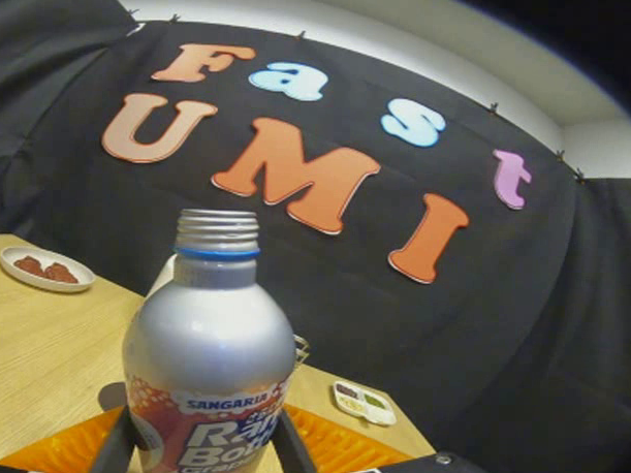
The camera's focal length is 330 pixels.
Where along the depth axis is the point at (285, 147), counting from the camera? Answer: approx. 91.5 cm
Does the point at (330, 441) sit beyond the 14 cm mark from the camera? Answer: no
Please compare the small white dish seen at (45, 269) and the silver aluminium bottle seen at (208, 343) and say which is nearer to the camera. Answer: the silver aluminium bottle
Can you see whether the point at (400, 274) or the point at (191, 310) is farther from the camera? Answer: the point at (400, 274)
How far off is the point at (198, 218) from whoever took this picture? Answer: approx. 10.0 cm
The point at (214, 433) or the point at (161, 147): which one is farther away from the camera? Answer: the point at (161, 147)
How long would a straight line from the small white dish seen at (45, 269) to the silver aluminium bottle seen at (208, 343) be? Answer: approx. 71.6 cm
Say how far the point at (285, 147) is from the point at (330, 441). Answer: approx. 89.8 cm
